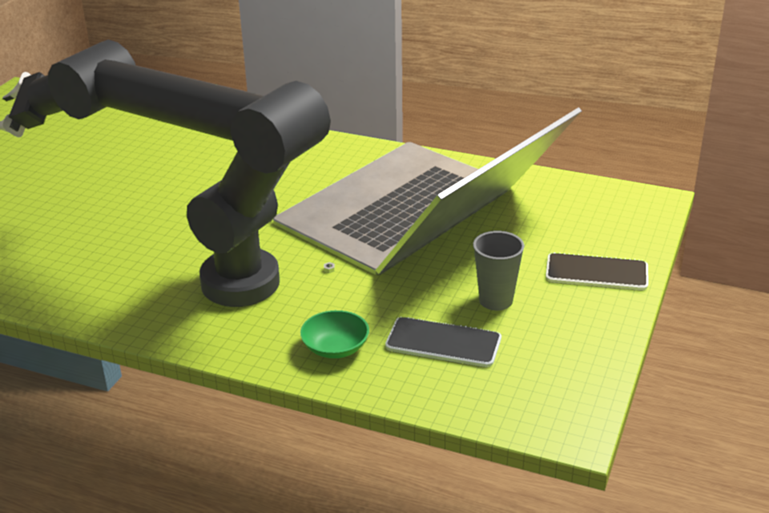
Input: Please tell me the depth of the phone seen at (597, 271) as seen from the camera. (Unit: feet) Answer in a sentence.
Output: The z-distance from the camera to the phone seen at (597, 271) is 5.4 feet.
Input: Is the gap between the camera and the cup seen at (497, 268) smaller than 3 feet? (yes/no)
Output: No
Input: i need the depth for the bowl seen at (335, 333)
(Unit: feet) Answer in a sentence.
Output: The bowl seen at (335, 333) lies at roughly 5.1 feet from the camera.
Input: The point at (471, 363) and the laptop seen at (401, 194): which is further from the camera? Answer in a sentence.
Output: Looking at the point at (471, 363) and the laptop seen at (401, 194), the one further back is the laptop seen at (401, 194).
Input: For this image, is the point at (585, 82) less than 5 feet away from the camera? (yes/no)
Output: No
